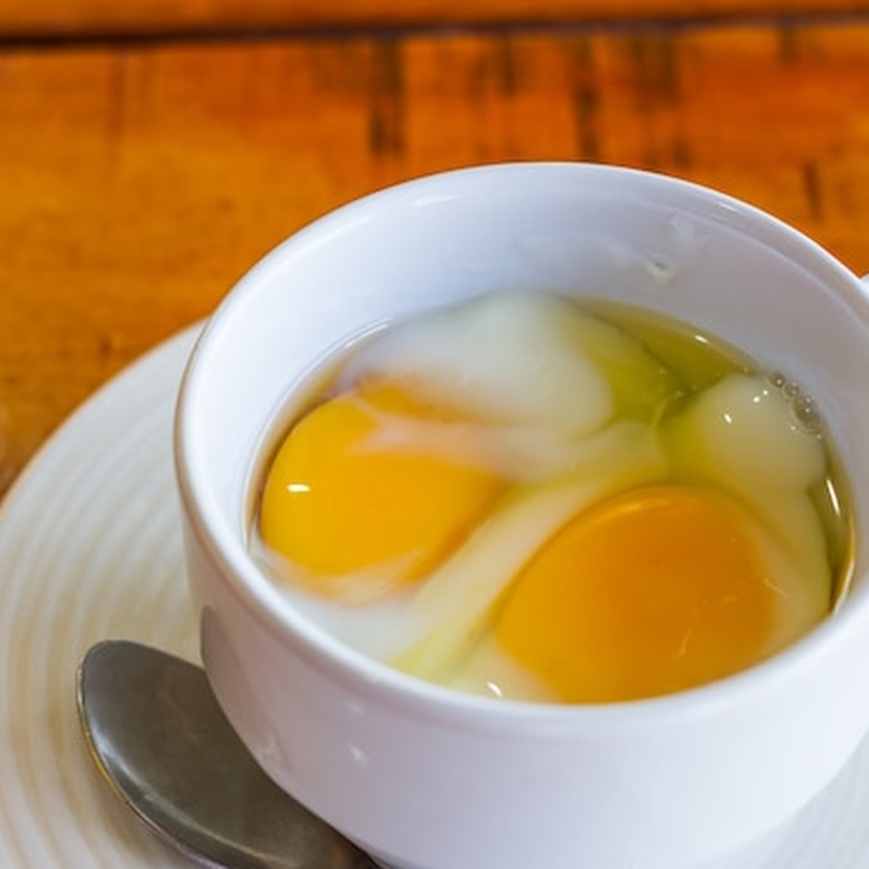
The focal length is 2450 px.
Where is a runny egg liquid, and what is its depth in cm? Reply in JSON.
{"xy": [556, 501], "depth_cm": 31.1}
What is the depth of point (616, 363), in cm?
33.1
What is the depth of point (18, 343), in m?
0.38
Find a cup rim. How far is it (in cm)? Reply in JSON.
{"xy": [527, 710], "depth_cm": 24.9}
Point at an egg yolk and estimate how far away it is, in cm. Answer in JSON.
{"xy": [641, 598], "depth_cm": 28.8}
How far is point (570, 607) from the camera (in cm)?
29.0
